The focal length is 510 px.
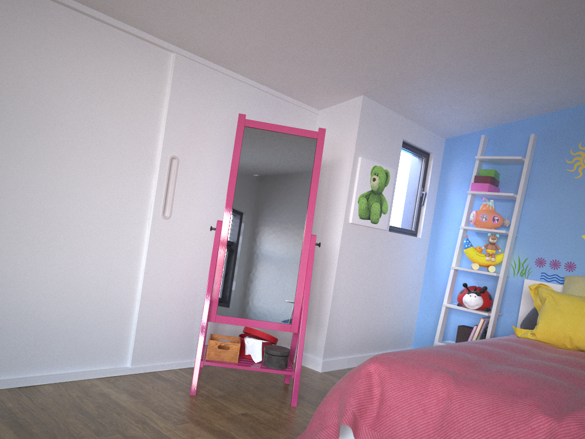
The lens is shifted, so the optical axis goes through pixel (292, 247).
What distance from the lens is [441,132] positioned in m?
4.04

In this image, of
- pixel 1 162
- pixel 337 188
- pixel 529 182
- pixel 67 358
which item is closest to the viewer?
pixel 1 162

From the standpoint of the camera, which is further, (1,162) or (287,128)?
(287,128)

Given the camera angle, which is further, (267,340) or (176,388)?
(267,340)

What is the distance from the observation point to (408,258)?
4.01m

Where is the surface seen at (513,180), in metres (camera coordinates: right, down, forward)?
(1.66, -0.50, 3.81)

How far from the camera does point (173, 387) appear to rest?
2611 mm

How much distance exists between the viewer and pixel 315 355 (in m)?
3.40

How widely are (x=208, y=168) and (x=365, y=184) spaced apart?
43.4 inches

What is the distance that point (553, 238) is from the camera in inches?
141

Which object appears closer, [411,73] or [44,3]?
[44,3]

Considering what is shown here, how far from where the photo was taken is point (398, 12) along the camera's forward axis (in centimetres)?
240

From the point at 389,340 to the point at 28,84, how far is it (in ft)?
9.72

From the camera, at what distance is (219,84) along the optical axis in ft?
9.56

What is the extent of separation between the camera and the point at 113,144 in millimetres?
2516

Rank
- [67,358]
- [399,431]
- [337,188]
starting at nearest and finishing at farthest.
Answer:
[399,431] → [67,358] → [337,188]

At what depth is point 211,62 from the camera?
9.31 ft

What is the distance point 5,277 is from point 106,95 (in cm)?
97

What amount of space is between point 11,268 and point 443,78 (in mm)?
2591

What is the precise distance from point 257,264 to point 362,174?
1.09m

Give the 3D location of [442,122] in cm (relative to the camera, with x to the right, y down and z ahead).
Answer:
(113, -94, 382)

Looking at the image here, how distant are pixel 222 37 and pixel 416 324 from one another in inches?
109

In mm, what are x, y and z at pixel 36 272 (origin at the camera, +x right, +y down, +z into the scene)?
(-1177, 117, 2323)
